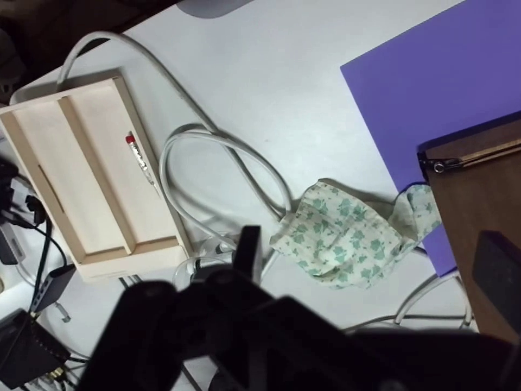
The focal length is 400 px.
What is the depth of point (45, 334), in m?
0.773
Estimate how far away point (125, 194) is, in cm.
60.0
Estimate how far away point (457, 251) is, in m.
0.404
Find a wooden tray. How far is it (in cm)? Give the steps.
Position in the image: (116, 220)
Endpoints: (58, 93), (132, 273)
Span in the image = √((132 - 58)² + (273 - 93)²) = 195 px
True span ≈ 28.1 cm
Depth = focal length · true span / span in the image = 400 · 28.1 / 195 = 57.6 cm
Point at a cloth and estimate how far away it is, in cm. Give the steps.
Position in the image: (345, 242)
Endpoints: (277, 233), (423, 237)
Span in the image = √((423 - 277)² + (237 - 233)²) = 146 px
True span ≈ 19.7 cm
Depth = focal length · true span / span in the image = 400 · 19.7 / 146 = 54.0 cm
